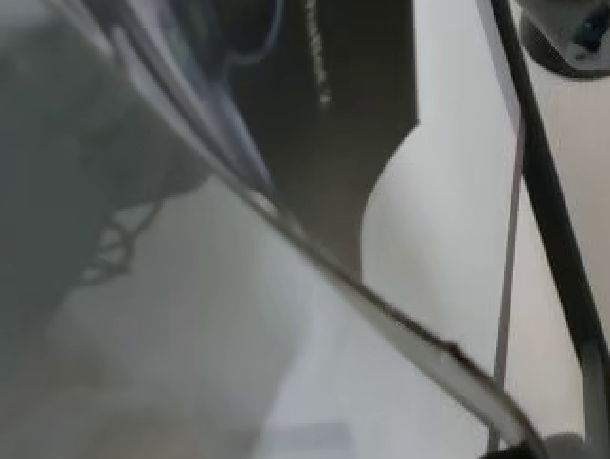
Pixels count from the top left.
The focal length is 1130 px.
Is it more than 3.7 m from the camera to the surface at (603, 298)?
no
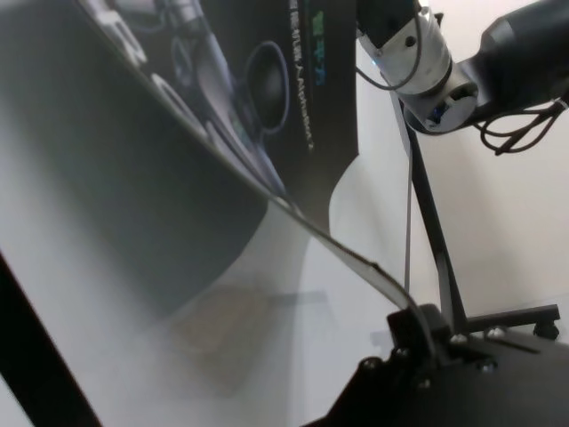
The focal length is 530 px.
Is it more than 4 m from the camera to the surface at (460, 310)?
no
